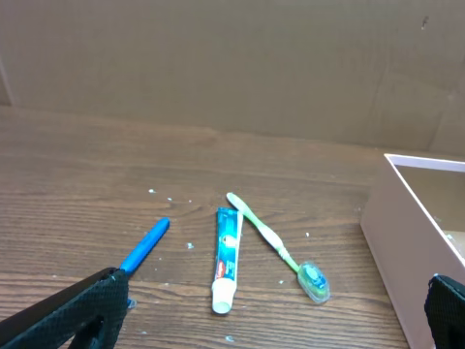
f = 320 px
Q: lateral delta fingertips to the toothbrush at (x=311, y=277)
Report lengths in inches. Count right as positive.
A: 1.4
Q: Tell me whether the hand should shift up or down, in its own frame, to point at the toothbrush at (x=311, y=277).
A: down
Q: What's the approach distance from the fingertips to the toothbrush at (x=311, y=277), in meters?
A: 0.154
